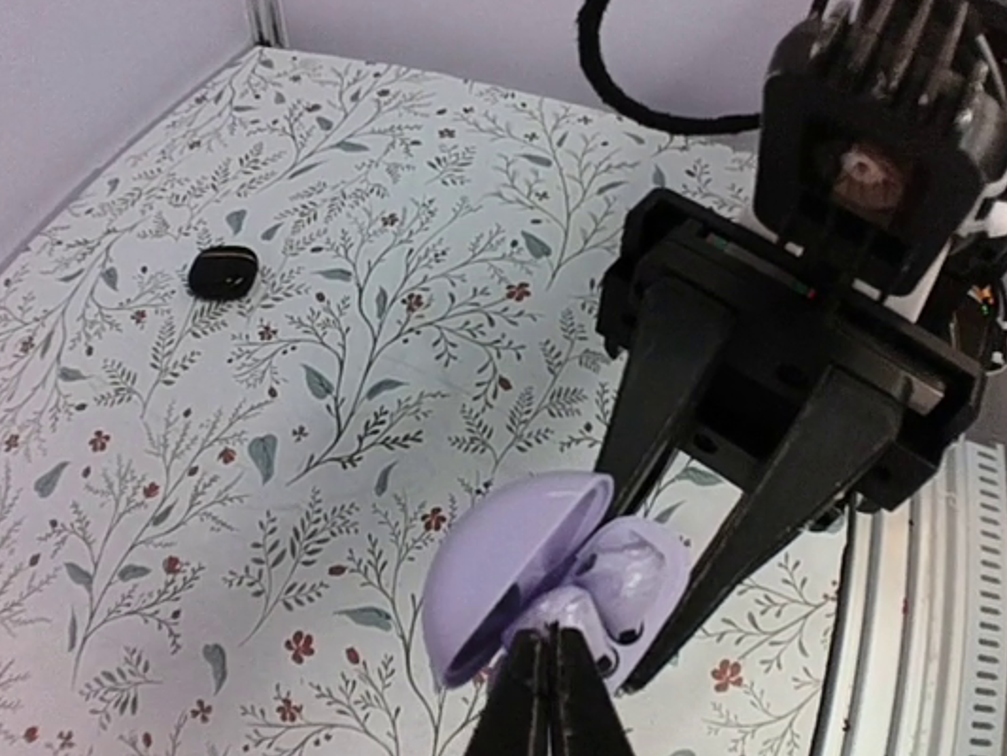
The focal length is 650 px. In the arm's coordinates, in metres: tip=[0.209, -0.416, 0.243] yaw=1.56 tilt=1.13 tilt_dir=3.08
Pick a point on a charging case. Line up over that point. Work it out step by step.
Charging case: at (518, 543)
Going straight down, the gripper lands at: (549, 653)
Gap right in the image ≈ -0.005 m
Gap up in the image ≈ 0.018 m
Image right, in the arm's axes = (cos(yaw), sin(yaw)) = (cos(1.56), sin(1.56)) = (0.011, 1.000)
Image up, in the arm's axes = (-sin(yaw), cos(yaw)) = (-1.000, 0.011)
Move = gap right × image right + gap up × image up = -0.005 × (0.011, 1.000) + 0.018 × (-1.000, 0.011) = (-0.018, -0.005) m
Target = tip + move = (0.209, -0.416) + (-0.018, -0.005) = (0.191, -0.421) m
Distance to move = √((-0.018)² + (-0.005)²) = 0.019 m
Lined up before moving (within 0.02 m)? 0.019 < 0.02, so yes
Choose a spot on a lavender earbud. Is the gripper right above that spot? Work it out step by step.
Lavender earbud: at (618, 569)
Going straight down, the gripper lands at: (549, 653)
Gap right in the image ≈ 0.012 m
Gap up in the image ≈ 0.015 m
Image right, in the arm's axes = (cos(yaw), sin(yaw)) = (cos(1.56), sin(1.56)) = (0.011, 1.000)
Image up, in the arm's axes = (-sin(yaw), cos(yaw)) = (-1.000, 0.011)
Move = gap right × image right + gap up × image up = 0.012 × (0.011, 1.000) + 0.015 × (-1.000, 0.011) = (-0.015, 0.012) m
Target = tip + move = (0.209, -0.416) + (-0.015, 0.012) = (0.194, -0.404) m
Distance to move = √((-0.015)² + 0.012²) = 0.019 m
Lined up (within 0.02 m)? 0.019 < 0.02, so yes
